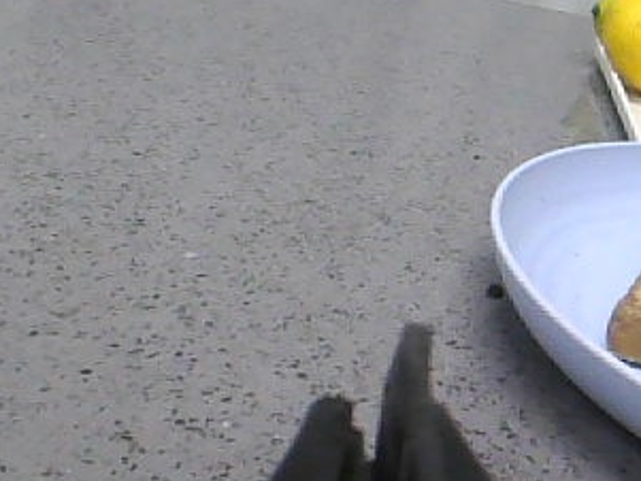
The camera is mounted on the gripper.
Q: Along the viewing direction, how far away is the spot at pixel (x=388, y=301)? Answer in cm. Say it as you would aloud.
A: thirty-two centimetres
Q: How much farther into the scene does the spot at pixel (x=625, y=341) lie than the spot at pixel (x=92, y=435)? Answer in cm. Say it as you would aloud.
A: five centimetres
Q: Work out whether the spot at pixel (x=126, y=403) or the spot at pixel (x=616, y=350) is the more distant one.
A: the spot at pixel (x=616, y=350)
